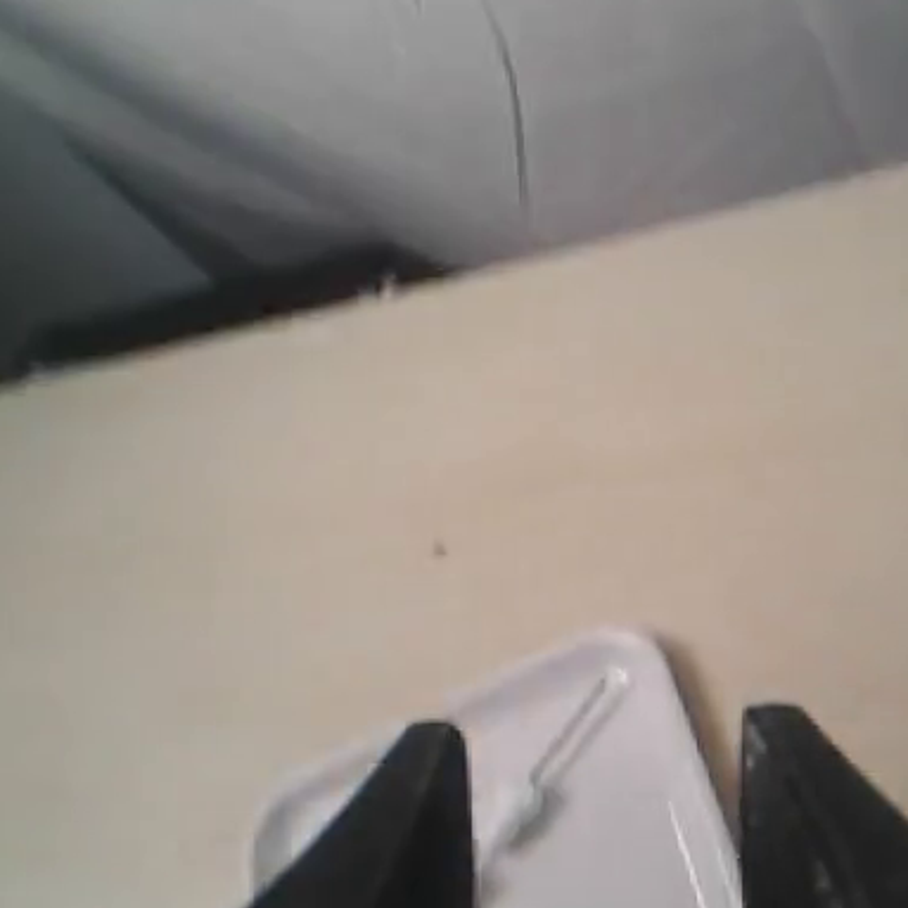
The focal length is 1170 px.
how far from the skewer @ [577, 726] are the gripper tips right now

33.7 cm from the fingertips.

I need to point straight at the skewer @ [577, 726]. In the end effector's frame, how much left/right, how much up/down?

It's 0.4 cm left and 17.2 cm down in the gripper's frame.

